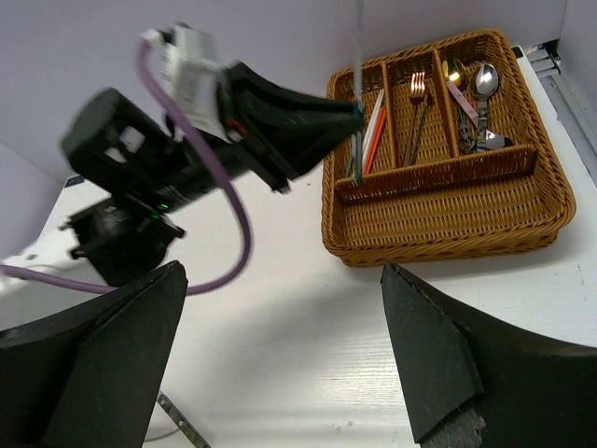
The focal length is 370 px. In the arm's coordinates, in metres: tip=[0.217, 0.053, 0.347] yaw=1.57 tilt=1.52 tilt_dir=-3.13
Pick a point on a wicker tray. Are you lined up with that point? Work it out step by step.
Wicker tray: at (502, 201)
Where the gripper would land, going straight down: (409, 411)
Error right in the image ≈ 0.165 m
Error up in the image ≈ 0.242 m
Image right, in the arm's axes = (cos(yaw), sin(yaw)) = (cos(1.57), sin(1.57)) = (0.001, 1.000)
Image up, in the arm's axes = (-sin(yaw), cos(yaw)) = (-1.000, 0.001)
Move = error right * image right + error up * image up = 0.165 * (0.001, 1.000) + 0.242 * (-1.000, 0.001) = (-0.242, 0.165) m
Goal = tip + move = (0.217, 0.053) + (-0.242, 0.165) = (-0.025, 0.218) m
Distance to move = sqrt((-0.242)^2 + 0.165^2) = 0.293 m
Lined up (within 0.02 m)? 0.293 >= 0.02, so no
